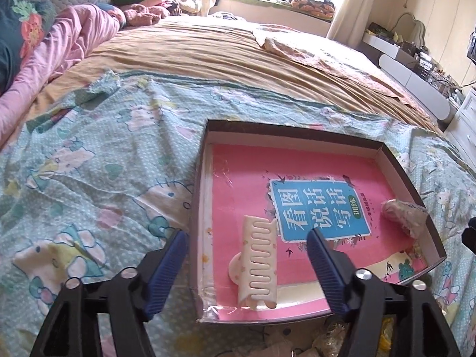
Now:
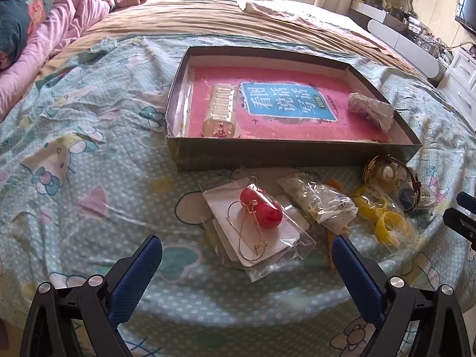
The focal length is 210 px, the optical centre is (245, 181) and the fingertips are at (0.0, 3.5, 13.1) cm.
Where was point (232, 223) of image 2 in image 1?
out of view
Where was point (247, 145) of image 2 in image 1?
[288, 322]
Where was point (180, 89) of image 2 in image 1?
[199, 199]
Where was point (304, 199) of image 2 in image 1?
out of view
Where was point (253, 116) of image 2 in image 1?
[287, 244]
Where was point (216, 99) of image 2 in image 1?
[252, 240]
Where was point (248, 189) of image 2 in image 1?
out of view
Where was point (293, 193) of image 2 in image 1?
[325, 351]
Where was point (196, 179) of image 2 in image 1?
[226, 335]
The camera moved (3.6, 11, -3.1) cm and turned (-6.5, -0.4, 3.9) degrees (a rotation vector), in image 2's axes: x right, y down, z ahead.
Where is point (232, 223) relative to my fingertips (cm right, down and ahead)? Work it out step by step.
Match in image 1: out of view, so can't triangulate
Depth ≈ 13.3 cm
Right of the camera = (x - centre x) · depth / focal length = (232 - 245) · 13.3 / 210 = -0.8 cm
Down from the camera = (y - centre y) · depth / focal length = (223 - 181) · 13.3 / 210 = 2.7 cm
From the fingertips = (right, down, depth) - fingertips = (-0.8, 2.7, 13.3) - (0.0, 3.5, 13.1) = (-0.8, -0.8, 0.2) cm
Would closing now pinch that exact spot? yes
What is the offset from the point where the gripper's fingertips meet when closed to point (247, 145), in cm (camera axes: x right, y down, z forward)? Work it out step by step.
Match in image 1: (288, 322)
Lens distortion: too large to triangulate
Depth ≈ 16.4 cm
Right of the camera = (x - centre x) · depth / focal length = (247 - 245) · 16.4 / 210 = 0.2 cm
Down from the camera = (y - centre y) · depth / focal length = (145 - 181) · 16.4 / 210 = -2.8 cm
From the fingertips = (right, down, depth) - fingertips = (0.2, -2.8, 16.4) - (0.0, 3.5, 13.1) = (0.2, -6.3, 3.3) cm
Would closing now pinch that exact spot? no
